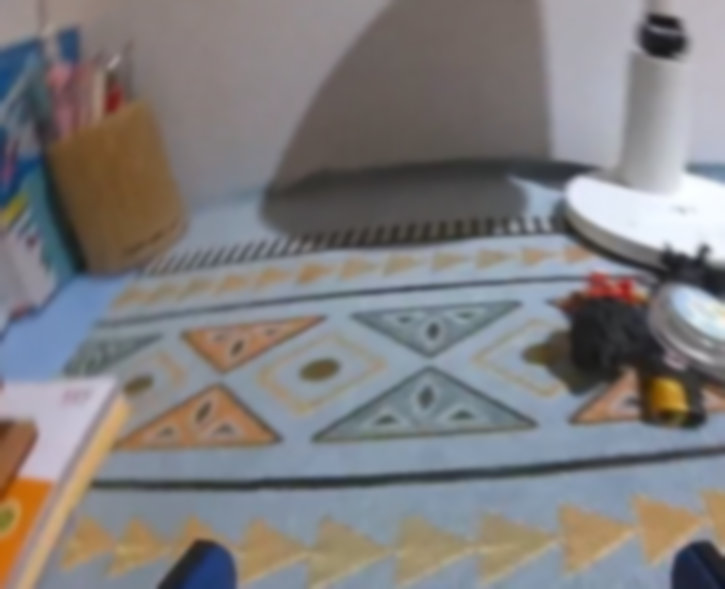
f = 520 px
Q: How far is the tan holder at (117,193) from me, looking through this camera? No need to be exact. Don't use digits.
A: Thirty-six centimetres
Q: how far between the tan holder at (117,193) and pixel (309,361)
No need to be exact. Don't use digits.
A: Twenty-three centimetres
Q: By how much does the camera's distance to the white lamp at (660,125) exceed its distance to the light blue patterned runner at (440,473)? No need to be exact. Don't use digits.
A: Thirteen centimetres
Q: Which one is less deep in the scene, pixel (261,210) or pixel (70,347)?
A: Pixel (70,347)
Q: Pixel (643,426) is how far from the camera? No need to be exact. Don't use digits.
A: Seventeen centimetres
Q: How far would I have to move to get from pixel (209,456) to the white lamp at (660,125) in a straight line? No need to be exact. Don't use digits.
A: Thirty-three centimetres
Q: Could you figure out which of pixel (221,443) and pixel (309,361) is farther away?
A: Pixel (309,361)
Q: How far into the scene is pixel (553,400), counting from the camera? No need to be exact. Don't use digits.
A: Nineteen centimetres
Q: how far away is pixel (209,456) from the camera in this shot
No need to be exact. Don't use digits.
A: Twenty centimetres
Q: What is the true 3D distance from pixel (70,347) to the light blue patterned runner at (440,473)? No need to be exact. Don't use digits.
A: Twenty-six centimetres
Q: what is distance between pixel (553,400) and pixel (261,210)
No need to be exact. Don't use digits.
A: Thirty centimetres
